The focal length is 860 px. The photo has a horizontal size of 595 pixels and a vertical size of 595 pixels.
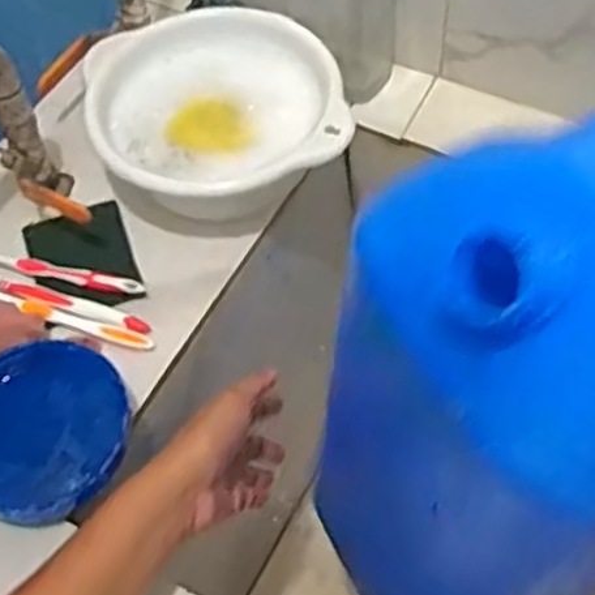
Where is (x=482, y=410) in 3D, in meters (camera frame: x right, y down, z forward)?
(0.069, 0.042, 0.320)

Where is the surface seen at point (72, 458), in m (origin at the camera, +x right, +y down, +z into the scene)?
(-0.154, 0.110, 0.597)

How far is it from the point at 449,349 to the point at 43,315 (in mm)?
427

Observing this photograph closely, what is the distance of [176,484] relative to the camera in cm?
51.8

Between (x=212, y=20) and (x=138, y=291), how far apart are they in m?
0.240

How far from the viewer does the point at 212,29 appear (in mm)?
715

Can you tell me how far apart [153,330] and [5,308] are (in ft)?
0.363

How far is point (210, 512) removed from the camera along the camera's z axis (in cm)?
54.1

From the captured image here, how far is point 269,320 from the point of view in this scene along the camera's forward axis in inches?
29.43

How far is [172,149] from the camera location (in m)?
0.685

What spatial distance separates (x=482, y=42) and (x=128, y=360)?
402mm

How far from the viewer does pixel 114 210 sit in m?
0.721

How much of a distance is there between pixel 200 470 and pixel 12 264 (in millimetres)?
277

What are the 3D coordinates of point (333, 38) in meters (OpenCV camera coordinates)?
(0.031, -0.227, 0.737)

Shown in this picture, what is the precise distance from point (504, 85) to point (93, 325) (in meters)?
0.417

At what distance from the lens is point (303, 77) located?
2.273ft

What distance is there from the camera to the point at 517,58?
2.406 ft

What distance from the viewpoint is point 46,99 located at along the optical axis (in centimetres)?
80.1
